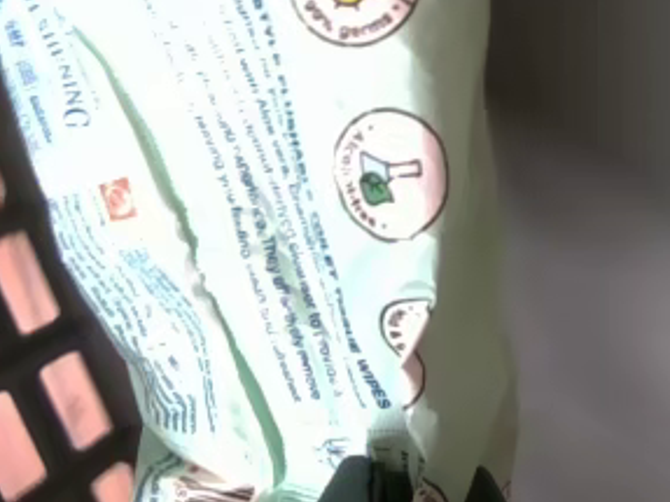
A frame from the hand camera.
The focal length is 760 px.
Determine whether the surface at x=601, y=349 is located at a distance greater than 30 centimeters from the camera. Answer in JSON.

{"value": false}

What distance is the surface at x=664, y=17 from the camera at (cm)? Answer in JSON.

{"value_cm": 15}

Between the surface at x=664, y=17 and the surface at x=542, y=157, what's the distance (cm)? Answer in JSON.

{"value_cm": 4}

